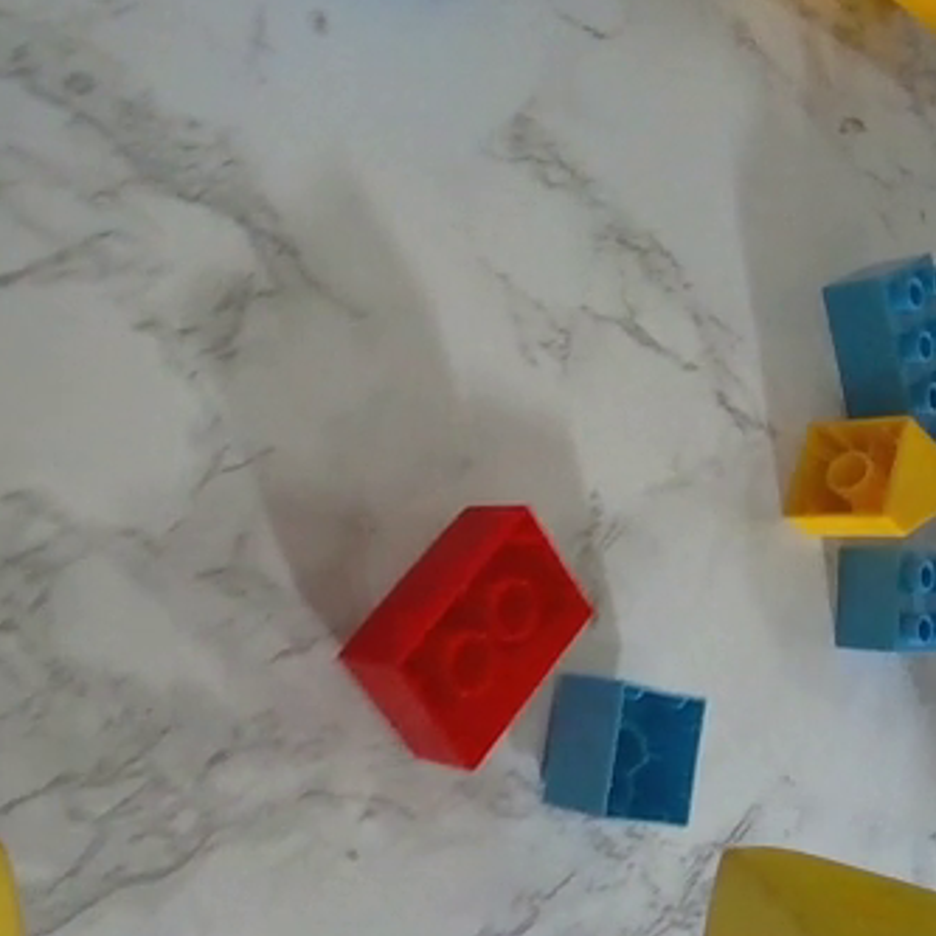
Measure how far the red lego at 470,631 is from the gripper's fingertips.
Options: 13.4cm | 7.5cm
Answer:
13.4cm
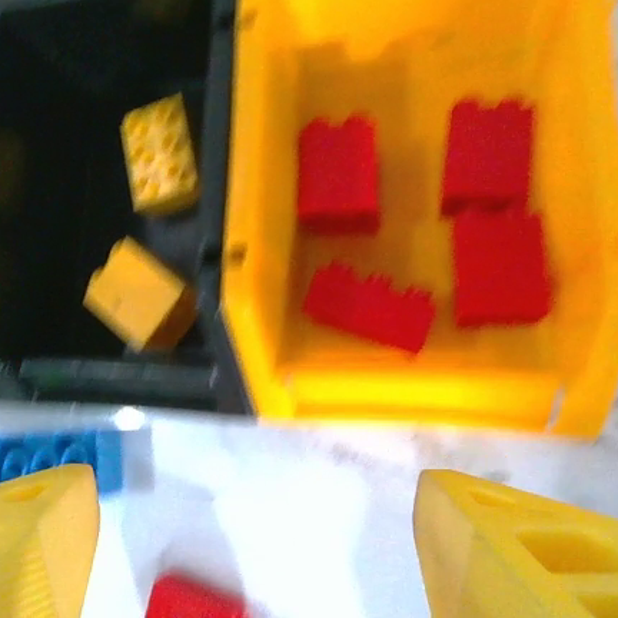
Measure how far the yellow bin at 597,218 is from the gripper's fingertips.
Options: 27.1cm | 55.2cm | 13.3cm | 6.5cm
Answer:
13.3cm
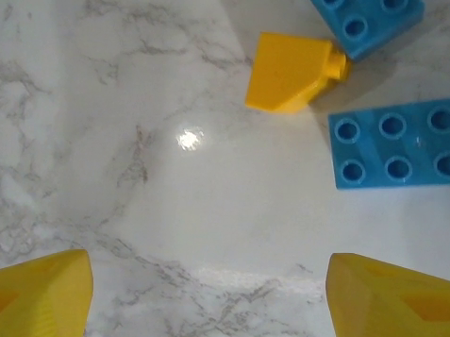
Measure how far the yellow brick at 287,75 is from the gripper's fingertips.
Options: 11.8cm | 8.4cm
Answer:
8.4cm
